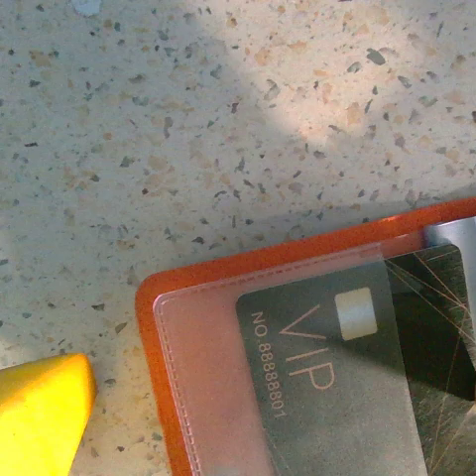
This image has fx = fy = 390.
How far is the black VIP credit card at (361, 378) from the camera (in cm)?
9.3
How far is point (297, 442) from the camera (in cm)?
9.3
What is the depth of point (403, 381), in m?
0.091
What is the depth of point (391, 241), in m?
0.093
